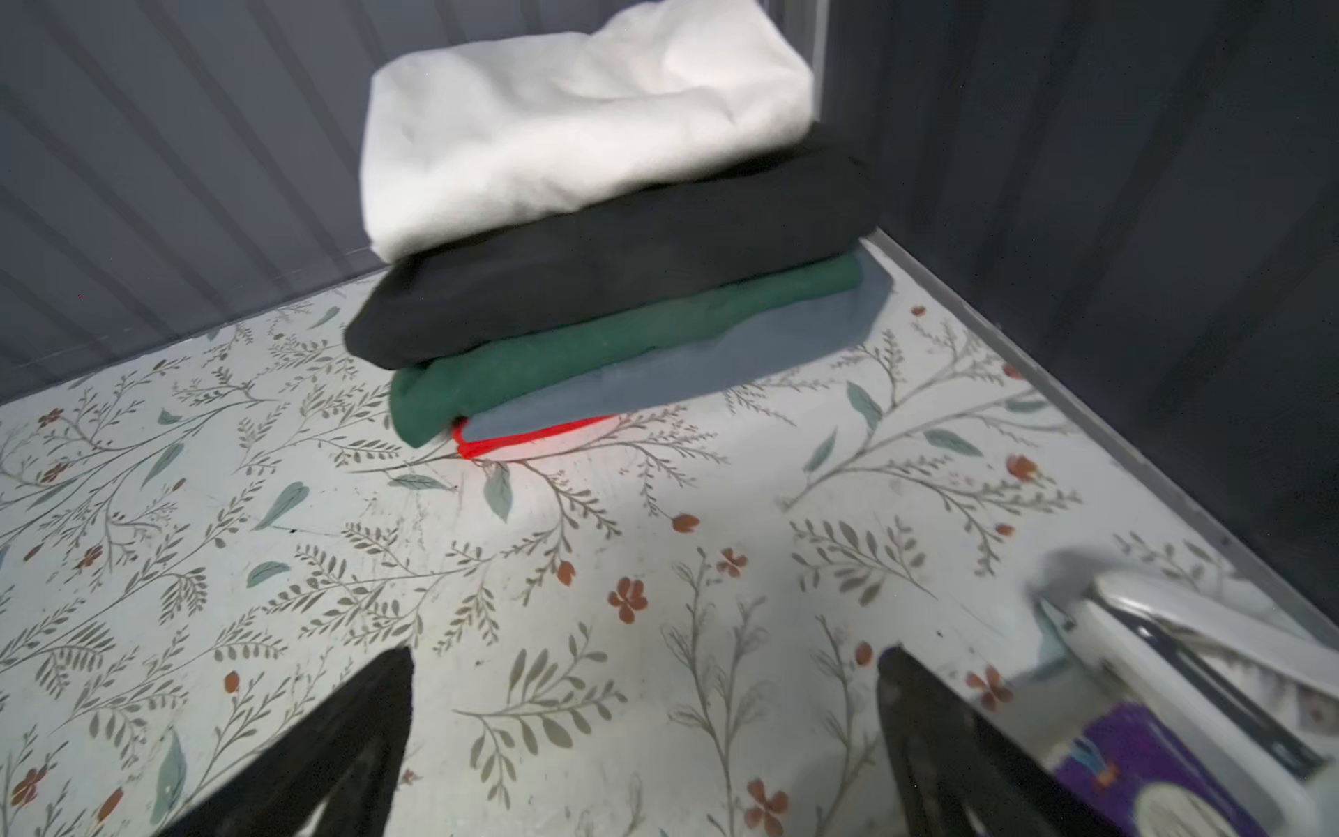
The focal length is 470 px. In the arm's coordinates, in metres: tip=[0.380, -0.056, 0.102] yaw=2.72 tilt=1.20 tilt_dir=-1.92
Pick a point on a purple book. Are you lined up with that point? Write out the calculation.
Purple book: pixel (1144, 761)
Going straight down, the gripper lands at: (688, 751)
Offset right in the image ≈ 0.124 m
Offset up in the image ≈ -0.009 m
Image right, in the arm's axes = (cos(yaw), sin(yaw)) = (cos(2.72), sin(2.72)) = (-0.912, 0.409)
Image up, in the arm's axes = (-sin(yaw), cos(yaw)) = (-0.409, -0.912)
Move = offset right × image right + offset up × image up = 0.124 × (-0.912, 0.409) + (-0.009) × (-0.409, -0.912) = (-0.109, 0.059) m
New position = tip + move = (0.380, -0.056) + (-0.109, 0.059) = (0.271, 0.003) m
Distance to move = √((-0.109)² + 0.059²) = 0.124 m
Lined up (within 0.02 m)? 0.124 ≥ 0.02, so no
